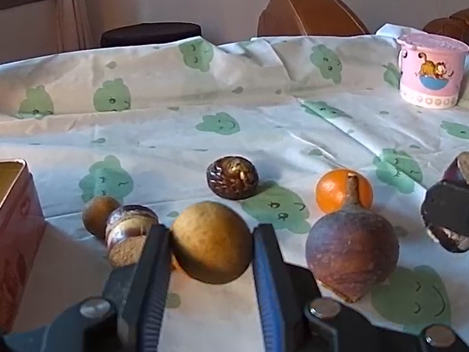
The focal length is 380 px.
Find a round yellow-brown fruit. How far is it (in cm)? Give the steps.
Position in the image: (213, 246)
Edge pixels: (211, 201), (211, 283)
Size in pixels = 283 - 201 = 82 px
Actual size: about 2.5 cm
Depth = focal length * actual size / size in pixels = 380 * 2.5 / 82 = 11.6 cm
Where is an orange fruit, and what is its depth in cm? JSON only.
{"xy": [331, 189], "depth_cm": 23.6}
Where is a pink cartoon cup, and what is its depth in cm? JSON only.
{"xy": [432, 62], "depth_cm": 41.5}
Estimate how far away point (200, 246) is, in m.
0.108
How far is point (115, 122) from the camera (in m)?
0.402
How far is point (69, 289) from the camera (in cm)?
18.9
